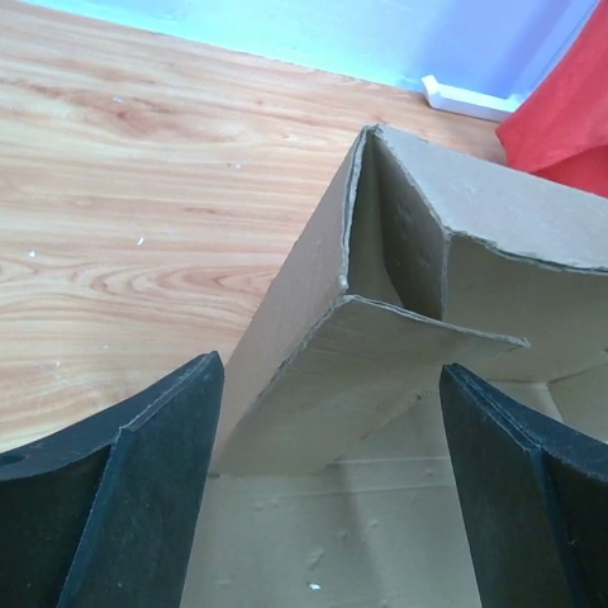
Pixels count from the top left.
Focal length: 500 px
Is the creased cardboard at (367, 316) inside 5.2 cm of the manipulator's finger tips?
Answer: yes
